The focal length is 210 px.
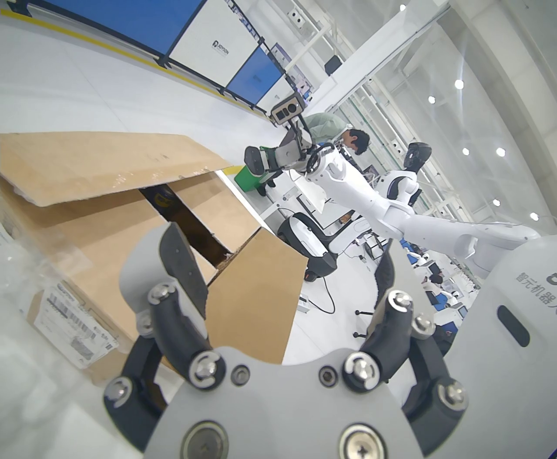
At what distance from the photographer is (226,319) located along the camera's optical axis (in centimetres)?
22.7

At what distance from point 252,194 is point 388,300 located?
2521 millimetres

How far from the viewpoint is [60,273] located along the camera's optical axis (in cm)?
14.9

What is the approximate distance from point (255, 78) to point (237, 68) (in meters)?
0.562

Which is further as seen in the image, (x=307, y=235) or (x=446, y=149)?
(x=446, y=149)

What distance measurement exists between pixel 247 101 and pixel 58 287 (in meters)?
4.979

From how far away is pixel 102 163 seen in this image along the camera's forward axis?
0.686 feet

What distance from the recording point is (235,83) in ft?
11.668

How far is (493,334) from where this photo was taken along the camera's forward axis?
274mm

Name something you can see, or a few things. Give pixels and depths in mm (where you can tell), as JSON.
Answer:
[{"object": "box", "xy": [87, 173]}, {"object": "white shipping label", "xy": [73, 322], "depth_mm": 174}]

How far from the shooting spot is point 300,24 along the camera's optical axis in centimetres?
454.3

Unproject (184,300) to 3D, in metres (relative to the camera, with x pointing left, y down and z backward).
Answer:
(0.039, 0.027, -0.079)

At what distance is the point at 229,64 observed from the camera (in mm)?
3084

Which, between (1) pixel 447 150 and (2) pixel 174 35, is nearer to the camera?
(2) pixel 174 35

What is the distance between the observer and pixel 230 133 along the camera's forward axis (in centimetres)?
304.3

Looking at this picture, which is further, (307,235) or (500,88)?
(500,88)

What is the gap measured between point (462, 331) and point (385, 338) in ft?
1.373

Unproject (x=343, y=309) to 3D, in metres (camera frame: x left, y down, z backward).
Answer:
(-0.723, 0.979, -2.528)
